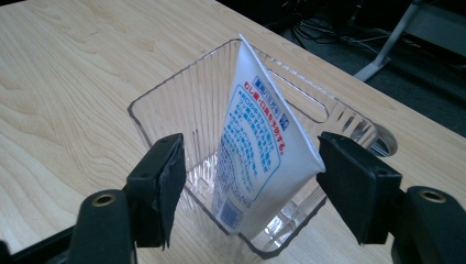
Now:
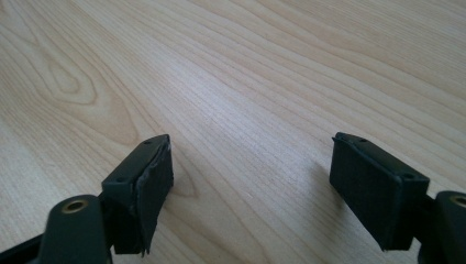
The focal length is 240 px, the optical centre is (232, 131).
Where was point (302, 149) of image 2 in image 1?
out of view
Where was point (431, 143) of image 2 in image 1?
out of view
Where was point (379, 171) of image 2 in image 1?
on the gripper
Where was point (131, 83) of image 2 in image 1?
out of view
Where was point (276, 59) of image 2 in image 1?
out of view
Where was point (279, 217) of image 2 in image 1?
out of view
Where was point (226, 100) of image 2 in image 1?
out of view
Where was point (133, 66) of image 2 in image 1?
out of view
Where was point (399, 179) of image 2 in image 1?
on the gripper
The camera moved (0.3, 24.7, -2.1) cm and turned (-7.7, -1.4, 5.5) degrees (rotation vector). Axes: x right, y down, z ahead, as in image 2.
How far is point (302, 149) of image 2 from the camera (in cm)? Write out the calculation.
Match in image 1: out of view, so can't triangulate
Estimated depth ≈ 11.4 cm
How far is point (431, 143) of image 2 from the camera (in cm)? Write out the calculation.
Match in image 1: out of view, so can't triangulate
Estimated depth ≈ 11.6 cm
